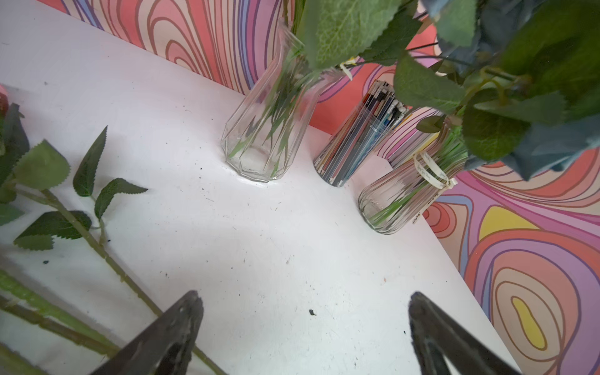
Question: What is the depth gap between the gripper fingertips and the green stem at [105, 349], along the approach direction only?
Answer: 1.6 centimetres.

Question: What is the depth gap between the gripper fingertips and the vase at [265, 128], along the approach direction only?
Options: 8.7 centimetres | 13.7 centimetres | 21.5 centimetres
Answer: 21.5 centimetres

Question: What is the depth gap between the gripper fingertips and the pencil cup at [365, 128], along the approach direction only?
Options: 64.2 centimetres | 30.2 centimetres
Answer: 30.2 centimetres

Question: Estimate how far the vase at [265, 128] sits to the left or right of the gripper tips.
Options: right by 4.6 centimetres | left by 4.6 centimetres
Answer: left by 4.6 centimetres

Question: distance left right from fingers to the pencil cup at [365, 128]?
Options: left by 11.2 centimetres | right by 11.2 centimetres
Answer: right by 11.2 centimetres

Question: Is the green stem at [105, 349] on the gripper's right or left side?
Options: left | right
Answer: left

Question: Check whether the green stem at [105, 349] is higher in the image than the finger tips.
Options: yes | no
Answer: no

